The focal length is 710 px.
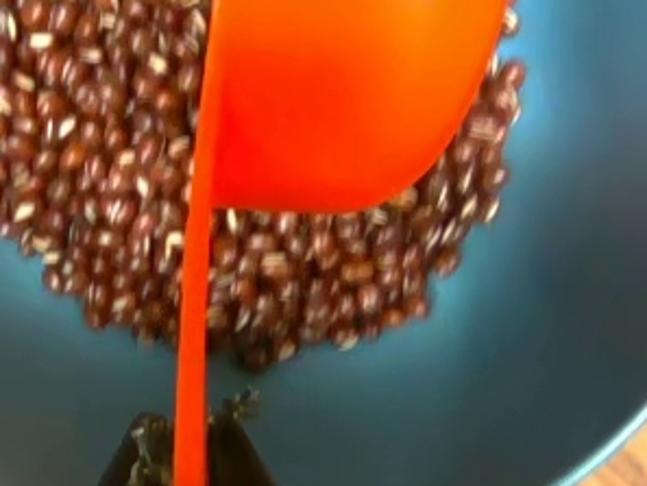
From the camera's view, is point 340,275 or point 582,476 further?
point 340,275

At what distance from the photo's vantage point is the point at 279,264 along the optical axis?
0.160 m

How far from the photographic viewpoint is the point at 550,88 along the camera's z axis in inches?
6.28

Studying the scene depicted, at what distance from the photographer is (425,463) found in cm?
13.9

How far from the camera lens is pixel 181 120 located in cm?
15.0

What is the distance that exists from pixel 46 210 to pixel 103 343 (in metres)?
0.034

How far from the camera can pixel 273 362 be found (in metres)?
0.168

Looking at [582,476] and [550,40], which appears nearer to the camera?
[582,476]

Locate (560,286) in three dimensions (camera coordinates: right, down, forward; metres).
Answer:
(0.045, 0.008, 0.148)

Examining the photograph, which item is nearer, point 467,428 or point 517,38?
point 467,428

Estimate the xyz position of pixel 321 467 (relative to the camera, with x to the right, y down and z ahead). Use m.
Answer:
(-0.001, 0.043, 0.142)

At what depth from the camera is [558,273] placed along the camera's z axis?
0.151 meters

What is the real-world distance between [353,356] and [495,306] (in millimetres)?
33

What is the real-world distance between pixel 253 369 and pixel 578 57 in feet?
0.315

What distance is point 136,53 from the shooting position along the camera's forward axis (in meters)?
0.149

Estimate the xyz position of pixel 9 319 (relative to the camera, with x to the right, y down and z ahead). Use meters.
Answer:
(-0.068, 0.017, 0.146)

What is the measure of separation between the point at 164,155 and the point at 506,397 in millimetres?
84

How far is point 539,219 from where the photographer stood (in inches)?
6.31

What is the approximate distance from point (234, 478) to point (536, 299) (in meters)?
0.094

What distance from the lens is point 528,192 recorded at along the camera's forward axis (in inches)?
6.48

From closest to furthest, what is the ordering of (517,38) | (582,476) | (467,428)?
(582,476) < (467,428) < (517,38)

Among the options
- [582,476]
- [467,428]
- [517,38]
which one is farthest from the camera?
[517,38]

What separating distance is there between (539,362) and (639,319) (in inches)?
0.81
